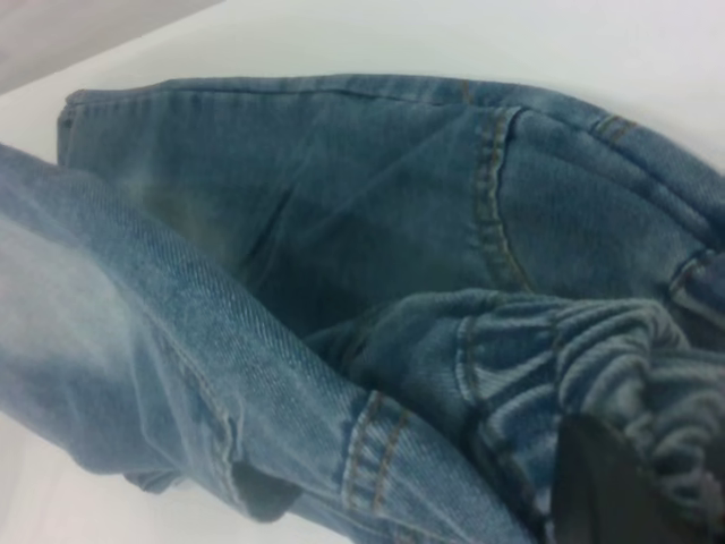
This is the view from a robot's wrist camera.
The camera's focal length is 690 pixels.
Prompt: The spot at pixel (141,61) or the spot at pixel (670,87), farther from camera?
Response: spot at pixel (141,61)

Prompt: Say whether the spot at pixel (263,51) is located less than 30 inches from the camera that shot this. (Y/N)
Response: Y

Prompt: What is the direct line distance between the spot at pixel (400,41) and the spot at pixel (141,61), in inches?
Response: 9.9

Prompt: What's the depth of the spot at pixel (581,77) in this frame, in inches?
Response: 10.3

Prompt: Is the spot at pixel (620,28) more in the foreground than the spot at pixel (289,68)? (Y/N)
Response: Y

